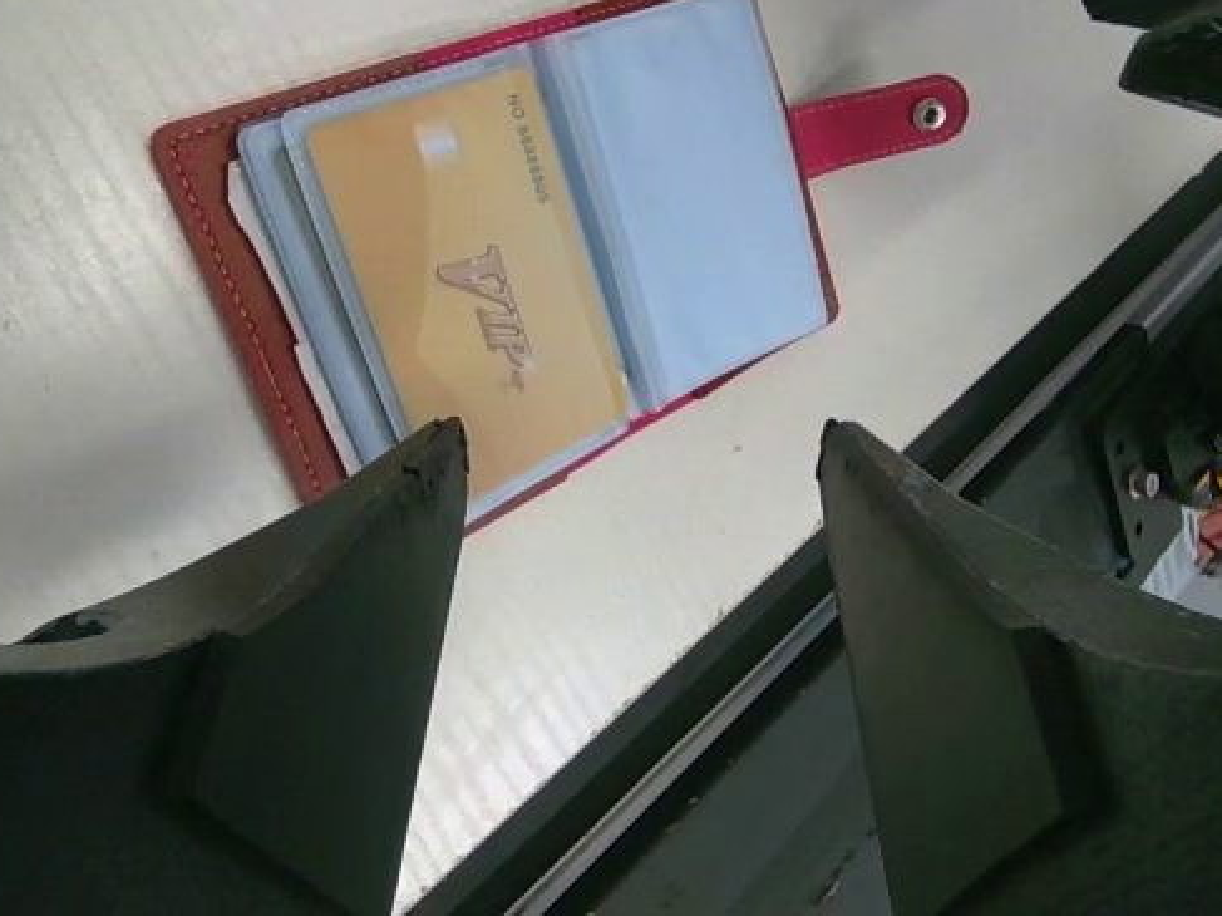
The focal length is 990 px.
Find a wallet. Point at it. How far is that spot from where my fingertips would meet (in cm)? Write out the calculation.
Where the fingertips would meet: pixel (639, 443), depth ≈ 14.9 cm
Wallet: pixel (535, 227), depth ≈ 22.0 cm
Forward = object depth - fingertip depth = 22.0 - 14.9 = 7.1 cm
Right of the fingertips ≈ -2.4 cm
Down from the fingertips ≈ -4.0 cm
Straight-line distance = √(forward² + right² + down²) = √(7.1² + (-2.4)² + (-4.0)²) = 8.5 cm
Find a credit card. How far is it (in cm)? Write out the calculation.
Location: (447, 194)
Edge pixels: (414, 97), (538, 468)
Apparent span = √((538 - 414)² + (468 - 97)²) = 391 px
Real span ≈ 8.5 cm
Distance = focal length · real span / apparent span = 990 · 8.5 / 391 = 21.5 cm
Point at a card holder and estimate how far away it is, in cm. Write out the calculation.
Location: (686, 156)
Edge pixels: (530, 24), (644, 422)
Apparent span = √((644 - 530)² + (422 - 24)²) = 414 px
Real span ≈ 9.9 cm
Distance = focal length · real span / apparent span = 990 · 9.9 / 414 = 23.7 cm
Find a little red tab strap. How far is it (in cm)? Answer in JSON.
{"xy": [914, 114], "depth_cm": 28.7}
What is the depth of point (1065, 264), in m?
0.38
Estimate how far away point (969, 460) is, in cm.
35.2
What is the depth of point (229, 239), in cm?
18.9
